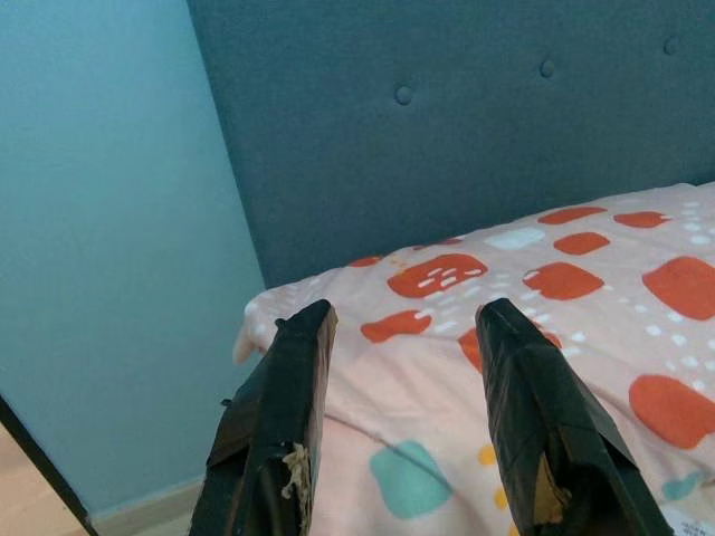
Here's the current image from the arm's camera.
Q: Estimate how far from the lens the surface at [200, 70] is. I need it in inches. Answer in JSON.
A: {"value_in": 21.9}
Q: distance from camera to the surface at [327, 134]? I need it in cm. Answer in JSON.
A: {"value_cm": 56.2}
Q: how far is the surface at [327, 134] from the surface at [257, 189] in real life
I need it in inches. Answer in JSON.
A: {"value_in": 4.3}
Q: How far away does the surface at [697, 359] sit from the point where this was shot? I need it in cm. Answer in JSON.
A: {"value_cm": 31.4}
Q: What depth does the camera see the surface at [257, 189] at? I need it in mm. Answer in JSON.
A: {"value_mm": 567}
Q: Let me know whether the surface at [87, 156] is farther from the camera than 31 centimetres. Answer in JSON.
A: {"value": true}
